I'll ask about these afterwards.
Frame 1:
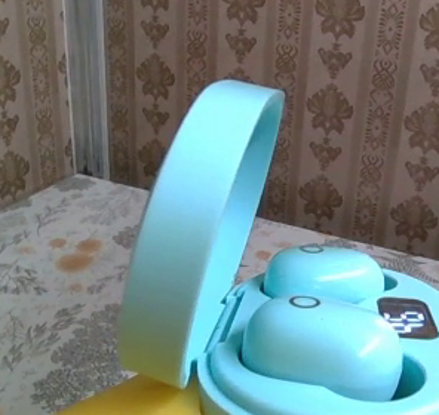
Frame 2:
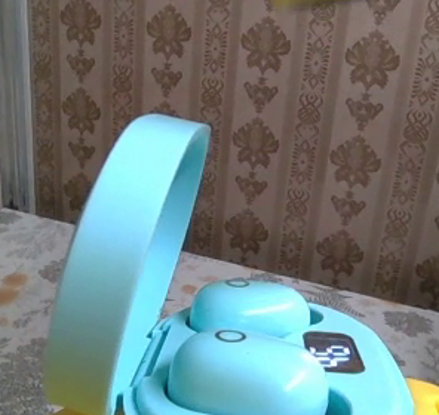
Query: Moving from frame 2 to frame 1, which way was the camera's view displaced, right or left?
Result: left
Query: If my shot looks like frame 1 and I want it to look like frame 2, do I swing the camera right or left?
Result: right
